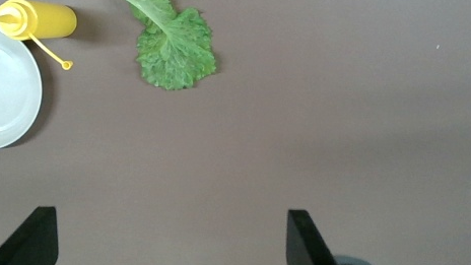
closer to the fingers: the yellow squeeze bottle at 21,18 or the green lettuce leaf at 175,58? yellow squeeze bottle
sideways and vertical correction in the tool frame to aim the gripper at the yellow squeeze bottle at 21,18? left: 18.7 cm; up: 9.1 cm
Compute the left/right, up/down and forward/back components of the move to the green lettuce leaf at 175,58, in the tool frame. left: 2.4 cm; up: 3.7 cm; forward: 41.5 cm
